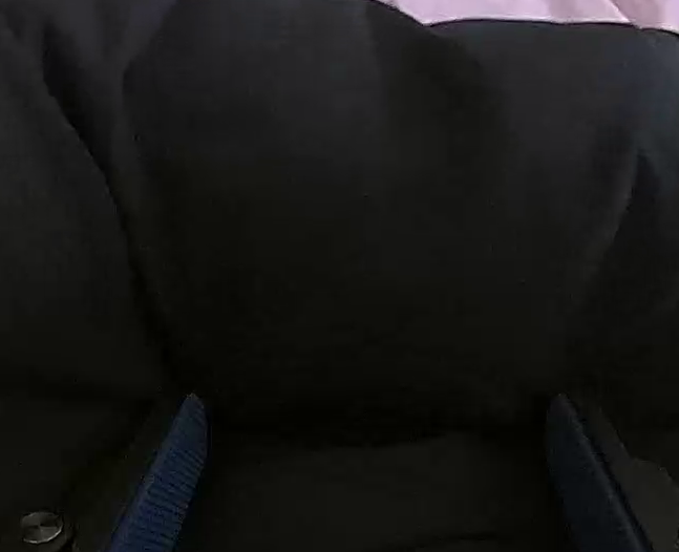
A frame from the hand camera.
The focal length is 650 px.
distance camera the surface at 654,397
Roughly 0.103 m.
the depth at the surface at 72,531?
Roughly 0.070 m.
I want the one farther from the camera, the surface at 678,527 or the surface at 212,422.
The surface at 212,422.
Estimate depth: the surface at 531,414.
Roughly 0.105 m.
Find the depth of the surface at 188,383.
Roughly 0.105 m.
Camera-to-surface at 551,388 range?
Roughly 0.103 m.
